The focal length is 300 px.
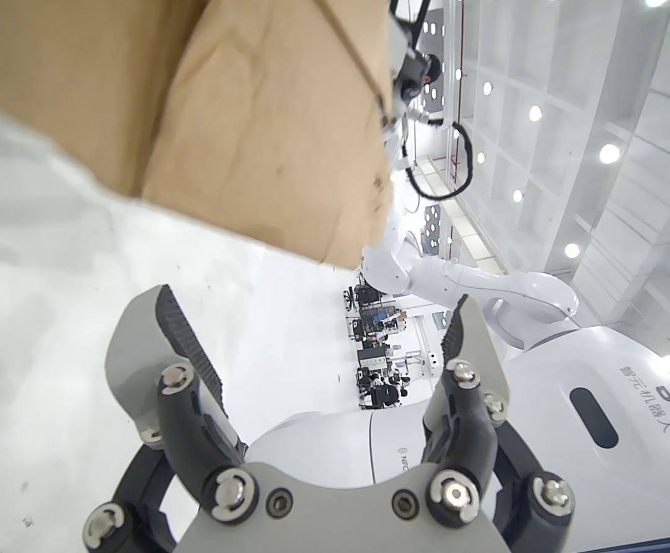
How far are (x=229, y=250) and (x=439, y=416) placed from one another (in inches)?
15.85

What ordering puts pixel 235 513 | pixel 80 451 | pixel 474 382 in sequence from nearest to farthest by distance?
1. pixel 235 513
2. pixel 474 382
3. pixel 80 451

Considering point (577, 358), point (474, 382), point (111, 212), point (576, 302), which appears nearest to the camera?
point (474, 382)

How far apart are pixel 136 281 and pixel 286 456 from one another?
0.308m

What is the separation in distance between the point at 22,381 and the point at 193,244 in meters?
0.218

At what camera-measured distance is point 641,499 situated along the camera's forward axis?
0.238 meters

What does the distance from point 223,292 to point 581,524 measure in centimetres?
48.3

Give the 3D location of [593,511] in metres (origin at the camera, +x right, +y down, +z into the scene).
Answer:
(0.264, 0.237, 0.256)

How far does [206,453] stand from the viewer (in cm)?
6.1

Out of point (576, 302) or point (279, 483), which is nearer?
point (279, 483)

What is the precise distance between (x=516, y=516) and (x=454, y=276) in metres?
0.518

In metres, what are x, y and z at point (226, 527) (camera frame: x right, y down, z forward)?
(-0.020, 0.046, 0.050)

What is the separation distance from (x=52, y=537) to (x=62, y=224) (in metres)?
0.187

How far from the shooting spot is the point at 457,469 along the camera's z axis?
6.0 centimetres

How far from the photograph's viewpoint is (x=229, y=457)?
63 millimetres

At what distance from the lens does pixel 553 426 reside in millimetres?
316

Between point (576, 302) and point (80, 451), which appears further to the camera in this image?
point (576, 302)

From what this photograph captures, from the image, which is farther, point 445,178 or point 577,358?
point 445,178

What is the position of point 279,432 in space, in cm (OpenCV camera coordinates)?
(-8.7, 24.1, 44.3)

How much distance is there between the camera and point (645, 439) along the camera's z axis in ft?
0.845

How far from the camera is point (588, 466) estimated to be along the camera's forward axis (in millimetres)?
275

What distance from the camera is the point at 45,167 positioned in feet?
0.619

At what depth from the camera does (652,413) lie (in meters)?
0.268
